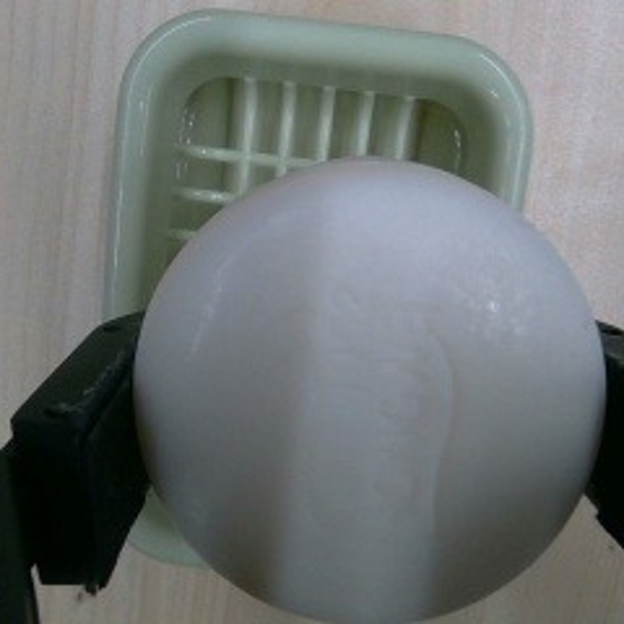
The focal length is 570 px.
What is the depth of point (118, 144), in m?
0.12
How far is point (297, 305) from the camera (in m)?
0.07
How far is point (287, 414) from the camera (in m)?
0.07
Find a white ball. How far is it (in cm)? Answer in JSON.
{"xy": [373, 391], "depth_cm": 6.8}
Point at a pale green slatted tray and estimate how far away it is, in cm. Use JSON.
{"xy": [144, 196], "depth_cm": 11.8}
